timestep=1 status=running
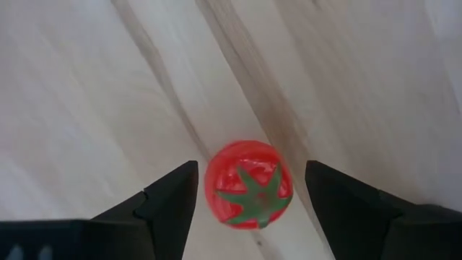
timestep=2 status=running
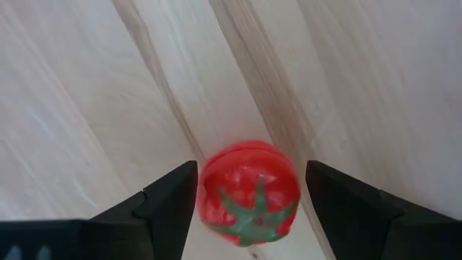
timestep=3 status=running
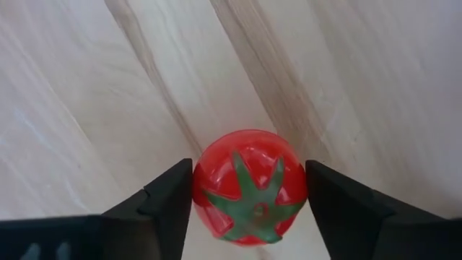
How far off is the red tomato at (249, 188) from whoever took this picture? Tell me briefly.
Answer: 0.093 meters, roughly.
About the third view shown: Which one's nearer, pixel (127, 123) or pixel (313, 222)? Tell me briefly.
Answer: That would be pixel (127, 123).
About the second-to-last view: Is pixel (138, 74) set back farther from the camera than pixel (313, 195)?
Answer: Yes
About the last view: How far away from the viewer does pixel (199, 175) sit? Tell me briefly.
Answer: It's about 0.096 meters away.
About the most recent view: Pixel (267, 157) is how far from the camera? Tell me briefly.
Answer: I'd estimate 0.095 meters.
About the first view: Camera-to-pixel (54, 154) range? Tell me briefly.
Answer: It's 0.162 meters away.
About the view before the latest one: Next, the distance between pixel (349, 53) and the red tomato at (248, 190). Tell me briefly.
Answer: Close to 0.105 meters.
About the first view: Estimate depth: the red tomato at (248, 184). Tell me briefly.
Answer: It's about 0.127 meters away.
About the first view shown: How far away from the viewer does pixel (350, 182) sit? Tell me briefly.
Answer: Pixel (350, 182) sits about 0.081 meters away.
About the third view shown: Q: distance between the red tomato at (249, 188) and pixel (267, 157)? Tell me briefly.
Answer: Just about 0.014 meters.
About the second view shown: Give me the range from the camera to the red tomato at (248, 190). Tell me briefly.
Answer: The red tomato at (248, 190) sits about 0.111 meters away.
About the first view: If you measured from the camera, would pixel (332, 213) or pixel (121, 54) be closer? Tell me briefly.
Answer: Pixel (332, 213) is closer to the camera.
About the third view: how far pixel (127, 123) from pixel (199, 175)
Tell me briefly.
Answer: My estimate is 0.057 meters.
